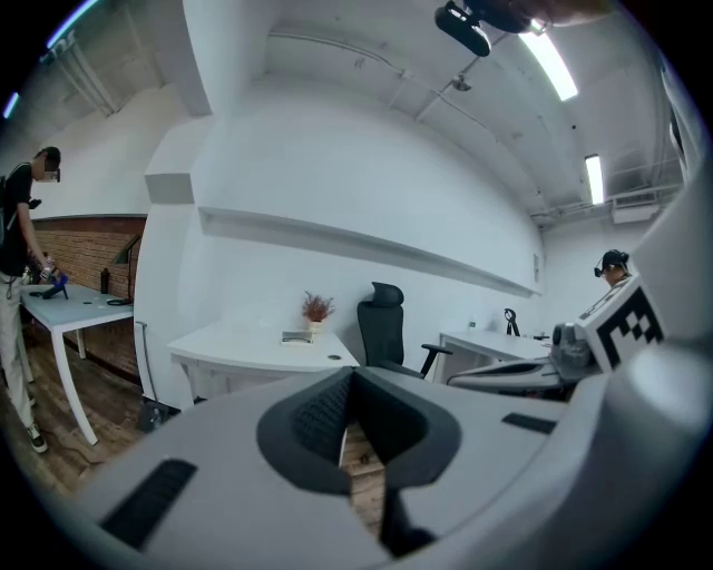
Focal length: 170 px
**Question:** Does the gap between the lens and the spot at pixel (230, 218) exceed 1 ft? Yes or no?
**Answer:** Yes.

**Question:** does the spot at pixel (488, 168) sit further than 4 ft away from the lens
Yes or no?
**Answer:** Yes.

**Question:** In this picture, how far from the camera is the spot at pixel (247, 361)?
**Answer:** Close to 1.8 ft.

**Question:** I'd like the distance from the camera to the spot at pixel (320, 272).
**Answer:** Maybe 4.0 ft.

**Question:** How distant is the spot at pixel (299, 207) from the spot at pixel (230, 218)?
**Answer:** Just about 1.8 ft.

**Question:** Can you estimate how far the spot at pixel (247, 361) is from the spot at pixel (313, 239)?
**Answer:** Roughly 3.0 ft.

